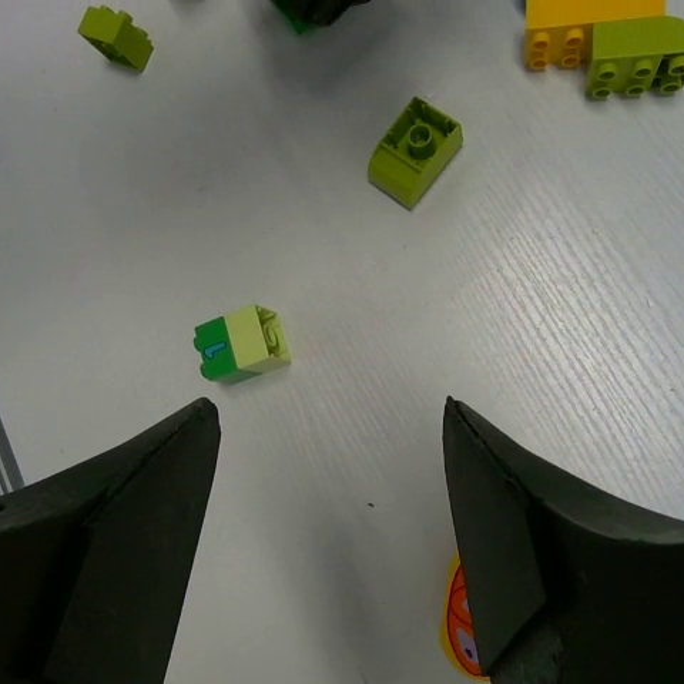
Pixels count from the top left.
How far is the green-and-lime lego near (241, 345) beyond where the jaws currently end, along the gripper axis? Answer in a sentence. The approach-axis offset between the TCP and the green-and-lime lego near (241, 345) is 11.0 centimetres.
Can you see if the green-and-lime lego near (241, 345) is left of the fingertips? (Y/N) Y
